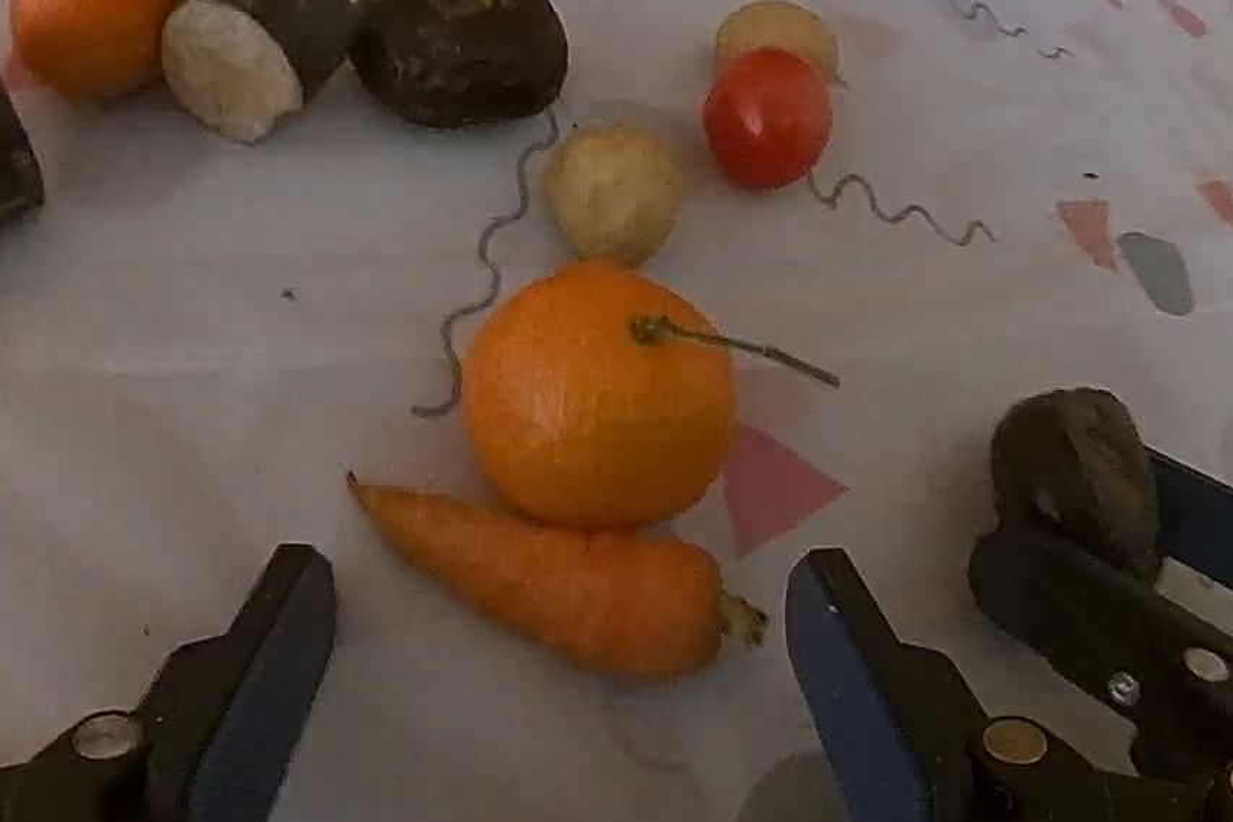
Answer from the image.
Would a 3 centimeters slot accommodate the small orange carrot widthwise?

yes

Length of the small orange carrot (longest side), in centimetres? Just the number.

5.2

